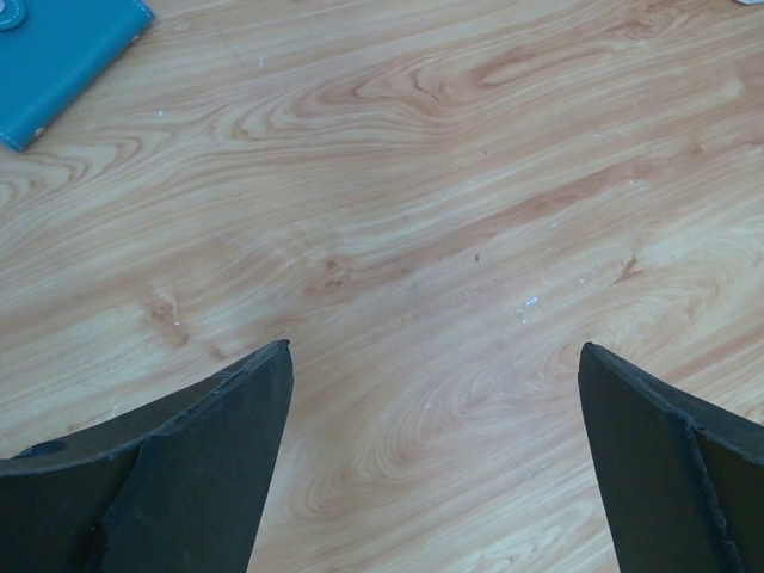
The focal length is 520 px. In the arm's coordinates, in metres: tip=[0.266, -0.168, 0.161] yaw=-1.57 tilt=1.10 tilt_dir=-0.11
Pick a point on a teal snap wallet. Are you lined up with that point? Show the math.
Teal snap wallet: at (17, 53)
Going straight down, the gripper lands at: (379, 373)
Offset right in the picture ≈ -0.192 m
Offset up in the picture ≈ 0.156 m
Picture right, in the arm's axes = (cos(yaw), sin(yaw)) = (cos(-1.57), sin(-1.57)) = (0.001, -1.000)
Picture up, in the arm's axes = (-sin(yaw), cos(yaw)) = (1.000, 0.001)
Move = offset right × picture right + offset up × picture up = -0.192 × (0.001, -1.000) + 0.156 × (1.000, 0.001) = (0.156, 0.192) m
New position = tip + move = (0.266, -0.168) + (0.156, 0.192) = (0.422, 0.024) m
Length of the move = √(0.156² + 0.192²) = 0.247 m
Lined up (within 0.02 m)? 0.247 ≥ 0.02, so no
